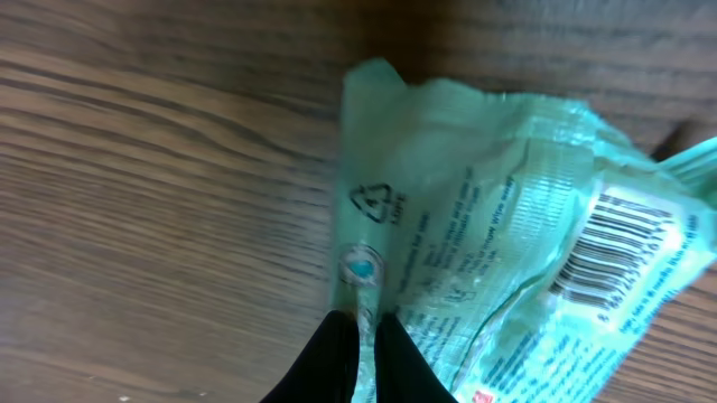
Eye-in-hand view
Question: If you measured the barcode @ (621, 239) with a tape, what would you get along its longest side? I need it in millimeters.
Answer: I'd guess 24 millimeters.

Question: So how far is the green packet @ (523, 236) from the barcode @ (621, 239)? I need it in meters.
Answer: About 0.018 meters apart.

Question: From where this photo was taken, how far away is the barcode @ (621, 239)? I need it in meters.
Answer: Close to 0.069 meters.

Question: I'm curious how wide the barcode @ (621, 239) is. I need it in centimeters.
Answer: Around 1.4 centimeters, I'd say.

